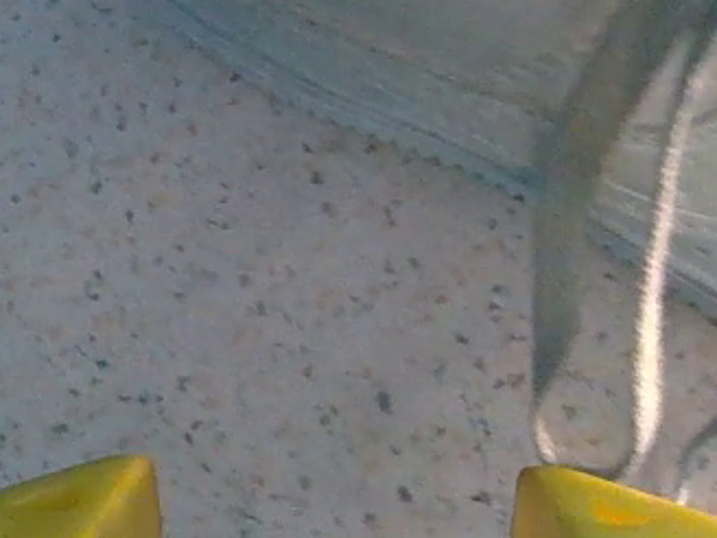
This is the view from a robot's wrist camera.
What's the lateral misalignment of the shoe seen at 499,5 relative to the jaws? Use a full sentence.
I need to move sideways to line up with the shoe seen at 499,5, and the move is 1.8 cm right.
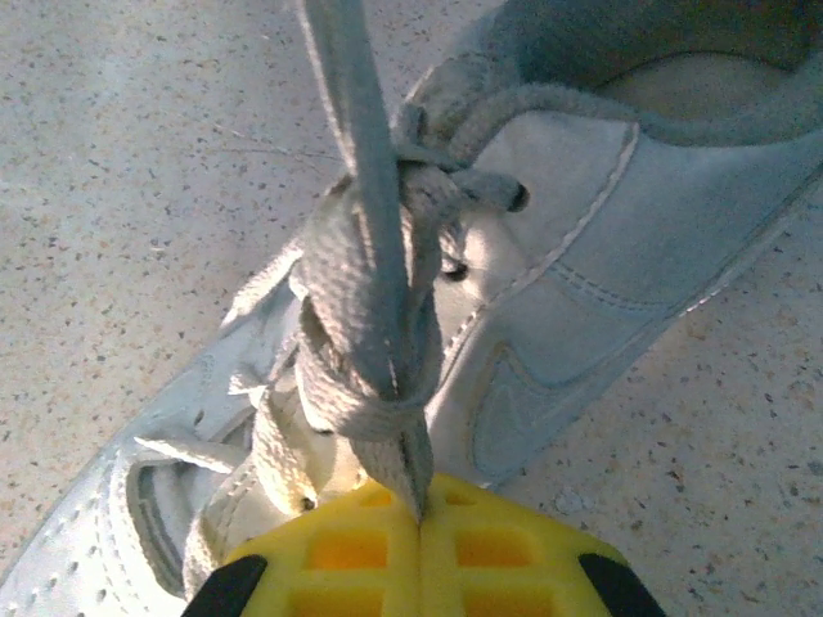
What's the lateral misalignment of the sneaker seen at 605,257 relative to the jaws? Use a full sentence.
I need to move sideways to line up with the sneaker seen at 605,257, and the move is 2.8 cm right.
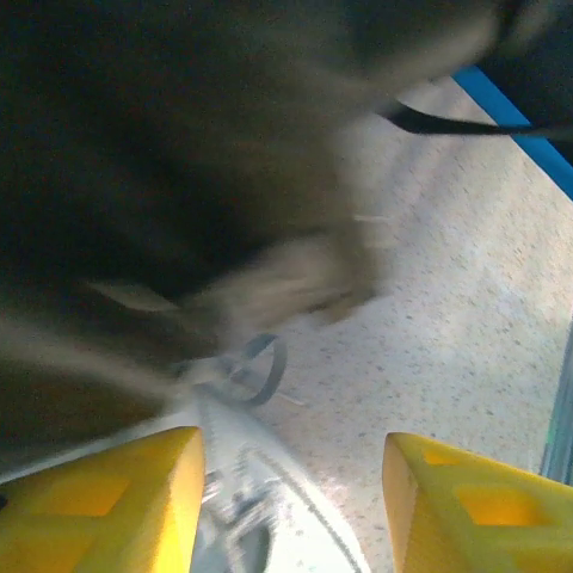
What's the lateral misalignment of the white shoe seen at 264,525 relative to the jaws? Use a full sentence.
I need to move sideways to line up with the white shoe seen at 264,525, and the move is 1.1 cm left.
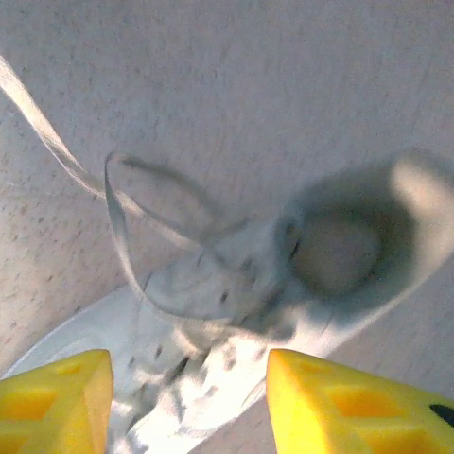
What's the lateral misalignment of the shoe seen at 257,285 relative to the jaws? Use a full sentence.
I need to move sideways to line up with the shoe seen at 257,285, and the move is 2.8 cm right.
